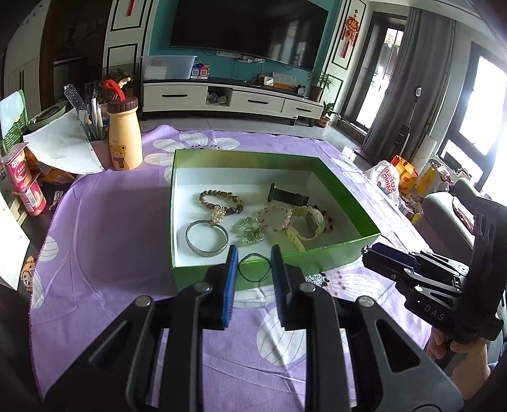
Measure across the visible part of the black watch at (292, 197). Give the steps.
Physical size ≈ 6.7 cm
Edge pixels: (269, 191), (308, 201)
Apparent size = √((308 - 269)² + (201 - 191)²) = 40 px
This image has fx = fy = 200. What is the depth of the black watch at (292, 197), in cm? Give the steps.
Distance = focal length × physical size / apparent size = 200 × 6.7 / 40 = 33.5 cm
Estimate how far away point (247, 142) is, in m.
0.522
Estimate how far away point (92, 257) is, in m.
0.184
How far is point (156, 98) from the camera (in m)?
1.411
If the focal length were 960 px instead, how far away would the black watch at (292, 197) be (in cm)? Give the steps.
Distance = focal length × physical size / apparent size = 960 × 6.7 / 40 = 160.8 cm
